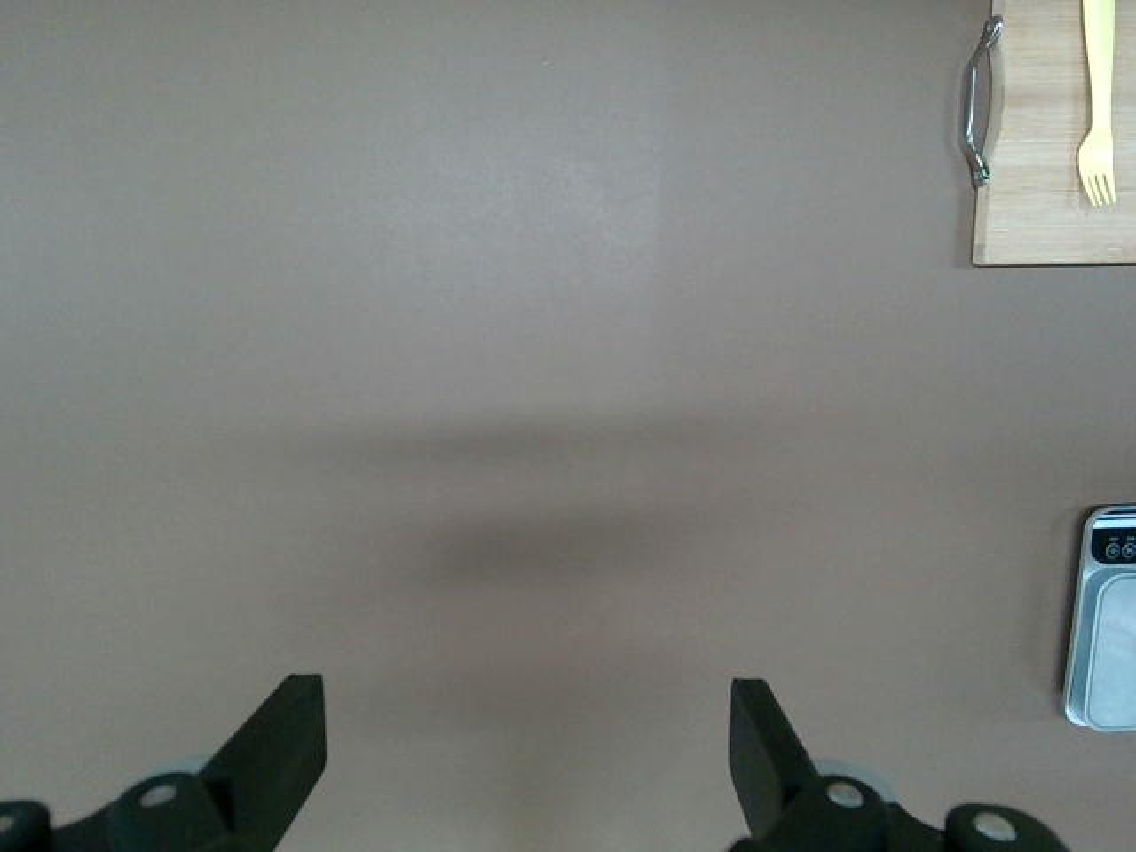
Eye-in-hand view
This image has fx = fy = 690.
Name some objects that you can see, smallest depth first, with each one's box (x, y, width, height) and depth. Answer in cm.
1. yellow fork: [1077, 0, 39, 206], 51.2 cm
2. wooden tray: [973, 0, 163, 266], 52.3 cm

